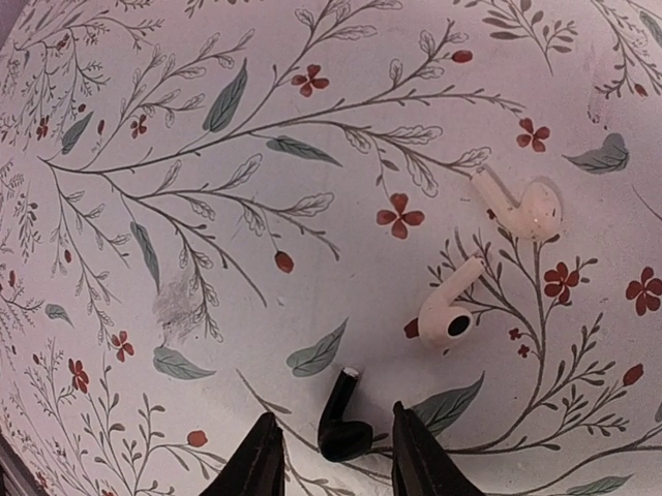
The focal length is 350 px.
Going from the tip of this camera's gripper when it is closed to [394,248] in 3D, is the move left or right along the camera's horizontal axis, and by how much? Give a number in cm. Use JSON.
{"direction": "right", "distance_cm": 1.9}

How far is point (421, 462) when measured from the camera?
0.065 m

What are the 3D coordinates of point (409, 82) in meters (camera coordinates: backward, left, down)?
(-0.115, -0.027, -0.058)

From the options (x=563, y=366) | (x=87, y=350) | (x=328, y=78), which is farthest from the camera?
(x=87, y=350)

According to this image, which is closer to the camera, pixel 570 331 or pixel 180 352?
pixel 570 331

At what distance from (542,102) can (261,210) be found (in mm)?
109

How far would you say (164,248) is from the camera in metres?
0.135

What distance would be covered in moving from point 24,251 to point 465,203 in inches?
9.83

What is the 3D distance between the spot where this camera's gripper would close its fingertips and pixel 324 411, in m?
0.017

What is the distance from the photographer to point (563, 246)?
9.7 centimetres

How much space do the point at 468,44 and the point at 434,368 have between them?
0.115 m

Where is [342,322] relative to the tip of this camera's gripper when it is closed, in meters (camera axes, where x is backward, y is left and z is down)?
(-0.020, -0.002, -0.027)

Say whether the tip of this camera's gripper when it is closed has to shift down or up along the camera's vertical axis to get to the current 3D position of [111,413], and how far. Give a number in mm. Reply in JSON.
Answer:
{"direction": "down", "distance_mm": 31}

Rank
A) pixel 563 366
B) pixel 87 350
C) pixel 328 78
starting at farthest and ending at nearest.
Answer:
1. pixel 87 350
2. pixel 328 78
3. pixel 563 366

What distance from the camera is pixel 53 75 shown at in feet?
0.590

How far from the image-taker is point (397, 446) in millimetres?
91

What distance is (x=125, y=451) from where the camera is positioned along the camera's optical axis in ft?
0.441

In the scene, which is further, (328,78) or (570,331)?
(328,78)

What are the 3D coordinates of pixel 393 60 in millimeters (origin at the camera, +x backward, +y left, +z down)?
(-117, -23, -68)

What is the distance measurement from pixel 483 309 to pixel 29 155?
28.0 cm

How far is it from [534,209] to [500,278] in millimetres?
25

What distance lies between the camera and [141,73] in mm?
150

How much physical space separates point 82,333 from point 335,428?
137 mm

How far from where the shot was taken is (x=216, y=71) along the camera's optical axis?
0.448ft

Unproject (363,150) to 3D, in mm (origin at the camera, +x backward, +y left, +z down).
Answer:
(-117, -11, -32)

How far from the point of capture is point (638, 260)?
8.9 centimetres

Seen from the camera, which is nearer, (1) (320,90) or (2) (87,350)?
(1) (320,90)
